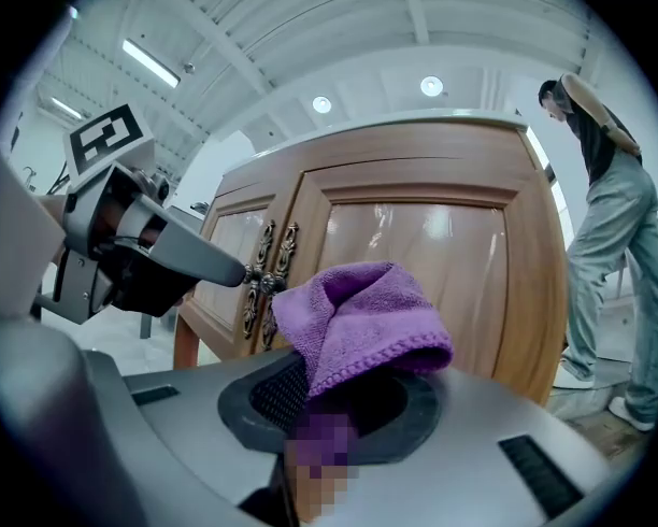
Compute the depth of the cloth seen at (355,322) in camera coordinates. (Unit: inches) Roughly is fine. Return JSON. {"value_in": 3}
Compute the depth of the spot at (425,197) in camera coordinates. (Unit: inches) Roughly is fine. Return JSON. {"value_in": 5}
Compute the depth of the spot at (187,296) in camera coordinates. (Unit: inches) Roughly is fine. Return JSON. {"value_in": 11}
Compute the depth of the spot at (386,250) in camera coordinates. (Unit: inches) Roughly is fine. Return JSON. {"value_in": 5}
Compute the depth of the spot at (477,303) in camera coordinates. (Unit: inches) Roughly is fine. Return JSON. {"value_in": 4}
Compute the depth of the spot at (443,310) in camera coordinates. (Unit: inches) Roughly is fine. Return JSON. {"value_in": 4}
Given 3in, is the spot at (445,259) nearer the camera than that? Return JSON. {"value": false}
